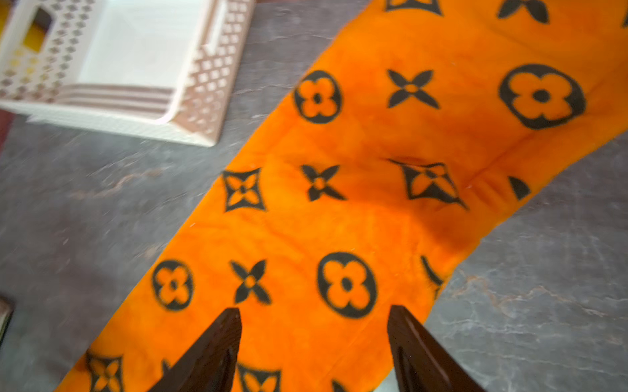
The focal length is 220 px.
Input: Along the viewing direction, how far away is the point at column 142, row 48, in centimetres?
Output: ~35.7 centimetres
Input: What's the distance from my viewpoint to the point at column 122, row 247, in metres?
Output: ~0.301 metres
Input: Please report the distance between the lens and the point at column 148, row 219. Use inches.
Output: ~11.8 inches
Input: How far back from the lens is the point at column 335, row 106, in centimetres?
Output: ~24.8 centimetres
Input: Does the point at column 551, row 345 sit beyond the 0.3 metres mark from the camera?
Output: no
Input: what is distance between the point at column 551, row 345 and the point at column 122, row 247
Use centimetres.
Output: ~47.0 centimetres
